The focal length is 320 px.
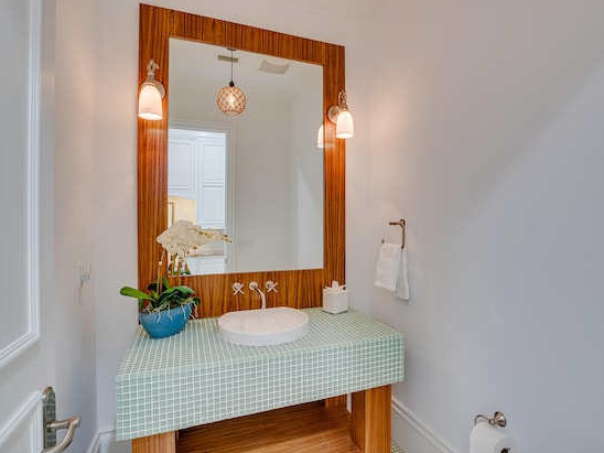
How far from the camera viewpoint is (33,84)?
670 mm

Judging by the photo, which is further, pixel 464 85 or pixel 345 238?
pixel 345 238

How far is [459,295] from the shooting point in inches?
57.9

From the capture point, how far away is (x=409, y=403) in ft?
5.97

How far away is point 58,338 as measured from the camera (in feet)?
4.01

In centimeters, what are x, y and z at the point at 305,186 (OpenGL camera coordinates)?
(3, 26, -207)

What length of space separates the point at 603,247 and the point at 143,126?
2007mm

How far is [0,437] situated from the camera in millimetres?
531

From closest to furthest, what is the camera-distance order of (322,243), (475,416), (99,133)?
(475,416), (99,133), (322,243)

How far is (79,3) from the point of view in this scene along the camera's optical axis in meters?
1.42

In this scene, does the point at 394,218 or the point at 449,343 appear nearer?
the point at 449,343

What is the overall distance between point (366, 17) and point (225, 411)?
2.42 metres

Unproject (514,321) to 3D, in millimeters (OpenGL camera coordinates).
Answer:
(816, -363, -1213)

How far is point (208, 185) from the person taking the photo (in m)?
1.86

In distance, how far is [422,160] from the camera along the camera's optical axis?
1681 mm

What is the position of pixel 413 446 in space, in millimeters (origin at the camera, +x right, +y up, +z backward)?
(618, -1212, -1761)

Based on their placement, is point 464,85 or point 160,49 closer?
point 464,85

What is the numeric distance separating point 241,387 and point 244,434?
512 millimetres

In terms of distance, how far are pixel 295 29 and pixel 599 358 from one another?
7.13 ft

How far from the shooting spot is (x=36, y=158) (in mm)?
676

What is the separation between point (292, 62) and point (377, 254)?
1.35 meters

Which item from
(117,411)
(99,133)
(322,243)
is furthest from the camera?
(322,243)

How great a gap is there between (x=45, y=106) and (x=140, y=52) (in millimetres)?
1235
